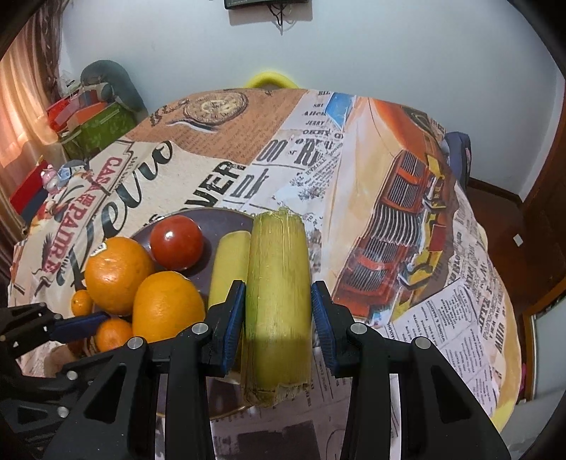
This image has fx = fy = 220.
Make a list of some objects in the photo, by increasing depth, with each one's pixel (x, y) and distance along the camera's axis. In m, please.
yellow-green corn piece: [276, 356]; 0.087 m
orange fruit: [166, 303]; 0.112 m
dark round plate: [225, 399]; 0.113 m
orange fruit: [114, 272]; 0.129 m
red tomato: [176, 242]; 0.164 m

